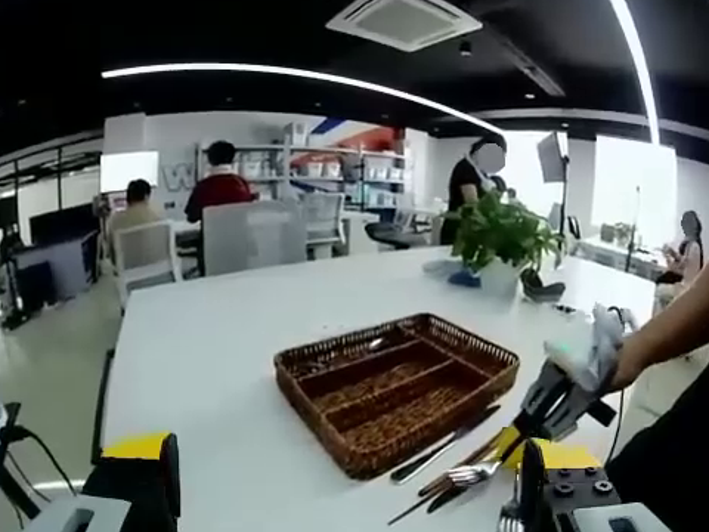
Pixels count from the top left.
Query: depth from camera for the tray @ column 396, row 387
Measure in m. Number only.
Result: 0.41
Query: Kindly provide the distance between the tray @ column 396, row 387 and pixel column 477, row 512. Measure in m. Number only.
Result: 0.21
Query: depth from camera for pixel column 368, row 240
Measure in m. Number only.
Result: 3.47
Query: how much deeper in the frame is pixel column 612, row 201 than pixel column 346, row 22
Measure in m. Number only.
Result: 1.54
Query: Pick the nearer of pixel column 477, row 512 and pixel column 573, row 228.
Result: pixel column 477, row 512
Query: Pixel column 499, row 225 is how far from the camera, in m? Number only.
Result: 0.84
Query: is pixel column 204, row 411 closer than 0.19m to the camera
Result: no
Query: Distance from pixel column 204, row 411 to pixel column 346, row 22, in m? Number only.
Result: 2.78
